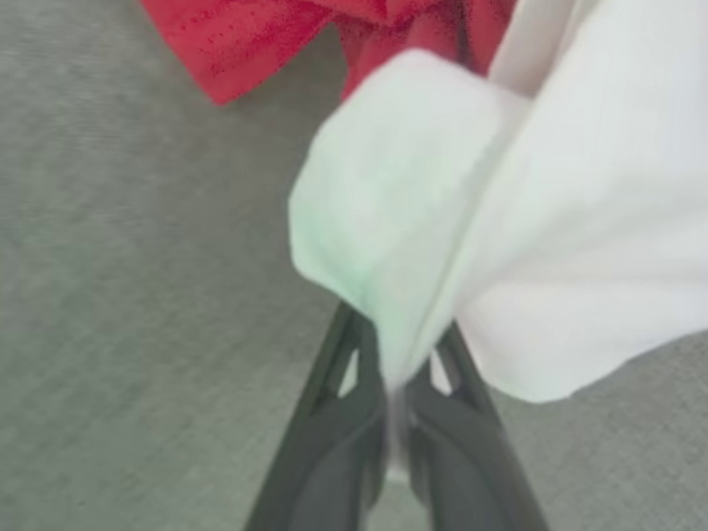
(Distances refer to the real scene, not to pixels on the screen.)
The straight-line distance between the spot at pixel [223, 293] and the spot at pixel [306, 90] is 5 cm.
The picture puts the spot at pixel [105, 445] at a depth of 15 cm.
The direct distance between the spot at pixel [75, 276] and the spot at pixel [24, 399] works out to 3 cm.
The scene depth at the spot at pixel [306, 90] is 14 cm.
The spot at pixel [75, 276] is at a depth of 14 cm.
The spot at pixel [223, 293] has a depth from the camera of 15 cm.
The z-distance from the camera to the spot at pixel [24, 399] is 14 cm.
